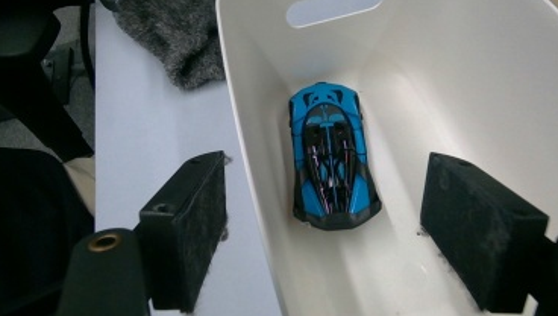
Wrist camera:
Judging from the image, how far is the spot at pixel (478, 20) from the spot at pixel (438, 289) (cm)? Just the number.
20.6
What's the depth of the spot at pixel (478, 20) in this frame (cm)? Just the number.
24.1
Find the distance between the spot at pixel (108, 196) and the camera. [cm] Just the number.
32.1
